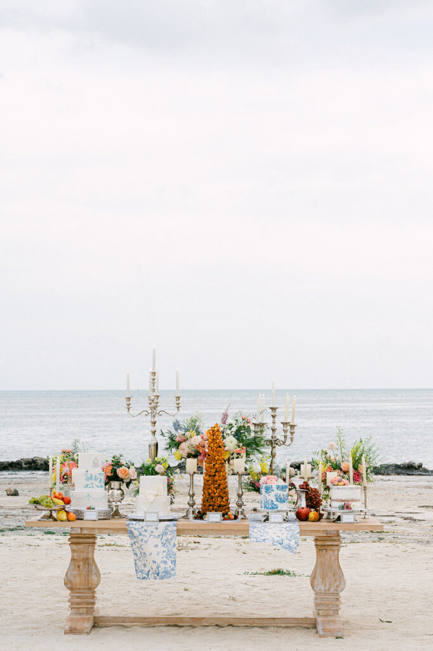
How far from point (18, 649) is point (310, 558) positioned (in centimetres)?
497

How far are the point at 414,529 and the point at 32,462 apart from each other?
18197mm

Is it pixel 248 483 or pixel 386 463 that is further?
pixel 386 463

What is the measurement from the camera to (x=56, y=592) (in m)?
7.83

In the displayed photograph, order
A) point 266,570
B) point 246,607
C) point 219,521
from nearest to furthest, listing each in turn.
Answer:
point 219,521, point 246,607, point 266,570

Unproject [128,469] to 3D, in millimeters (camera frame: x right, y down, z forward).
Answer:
(-733, 1199, 6391)

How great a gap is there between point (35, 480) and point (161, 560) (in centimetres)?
1755

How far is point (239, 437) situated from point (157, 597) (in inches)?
92.6

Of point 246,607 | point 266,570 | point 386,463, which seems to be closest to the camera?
point 246,607

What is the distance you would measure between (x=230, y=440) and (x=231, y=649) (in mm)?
1574

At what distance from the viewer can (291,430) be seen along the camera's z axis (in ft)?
21.3

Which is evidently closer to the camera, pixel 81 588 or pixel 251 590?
pixel 81 588

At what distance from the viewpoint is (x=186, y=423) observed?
6496 mm

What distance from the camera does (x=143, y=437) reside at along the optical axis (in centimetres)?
4559

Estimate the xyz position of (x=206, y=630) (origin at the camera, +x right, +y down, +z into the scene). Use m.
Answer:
(-0.09, 2.52, 6.33)

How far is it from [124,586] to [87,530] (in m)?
2.41

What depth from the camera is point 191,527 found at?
5840 millimetres

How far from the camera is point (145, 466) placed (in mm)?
6285

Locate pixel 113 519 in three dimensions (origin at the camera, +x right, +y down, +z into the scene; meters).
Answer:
(-0.84, 1.57, 6.24)

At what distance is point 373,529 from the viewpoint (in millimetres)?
5816

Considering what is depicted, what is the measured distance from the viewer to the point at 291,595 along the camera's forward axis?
7.75 metres

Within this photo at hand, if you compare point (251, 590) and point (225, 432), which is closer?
point (225, 432)

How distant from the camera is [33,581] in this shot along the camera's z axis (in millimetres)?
8320
